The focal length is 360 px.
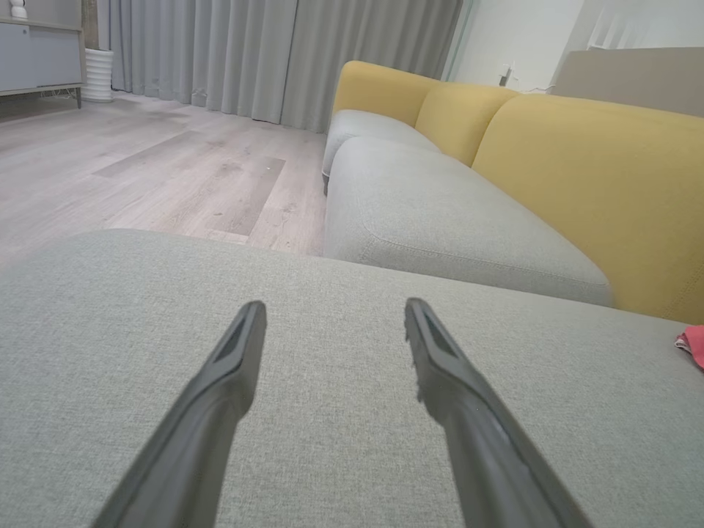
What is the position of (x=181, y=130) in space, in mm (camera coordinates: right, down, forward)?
(-1191, -937, 2467)

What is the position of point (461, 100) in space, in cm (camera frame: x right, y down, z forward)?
(56.5, -84.8, 191.1)

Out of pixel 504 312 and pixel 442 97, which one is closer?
pixel 504 312

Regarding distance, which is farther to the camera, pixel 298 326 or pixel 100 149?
pixel 100 149

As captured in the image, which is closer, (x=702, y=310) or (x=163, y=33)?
(x=702, y=310)

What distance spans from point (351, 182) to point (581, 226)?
23.74 inches

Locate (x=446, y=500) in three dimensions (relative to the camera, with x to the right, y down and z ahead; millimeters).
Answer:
(55, 138, 202)

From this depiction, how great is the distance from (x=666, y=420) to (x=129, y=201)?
1.543m

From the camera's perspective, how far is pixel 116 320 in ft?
0.893

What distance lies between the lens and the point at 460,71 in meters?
2.975

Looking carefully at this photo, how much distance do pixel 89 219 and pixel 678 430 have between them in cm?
143.5

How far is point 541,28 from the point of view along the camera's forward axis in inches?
75.57

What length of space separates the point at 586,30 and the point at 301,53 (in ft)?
8.088

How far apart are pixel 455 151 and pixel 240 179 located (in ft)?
3.572

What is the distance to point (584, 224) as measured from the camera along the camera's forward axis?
93.0 centimetres

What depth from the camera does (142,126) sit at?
233.1cm

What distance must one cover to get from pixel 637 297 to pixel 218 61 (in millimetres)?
3702

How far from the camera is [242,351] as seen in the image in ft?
0.265

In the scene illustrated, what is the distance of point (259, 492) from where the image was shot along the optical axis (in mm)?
183

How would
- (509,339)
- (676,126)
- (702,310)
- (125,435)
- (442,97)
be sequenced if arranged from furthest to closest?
(442,97), (676,126), (702,310), (509,339), (125,435)

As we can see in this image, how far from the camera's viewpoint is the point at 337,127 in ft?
6.521

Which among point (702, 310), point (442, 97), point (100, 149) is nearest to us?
point (702, 310)

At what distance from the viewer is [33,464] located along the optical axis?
0.168 m
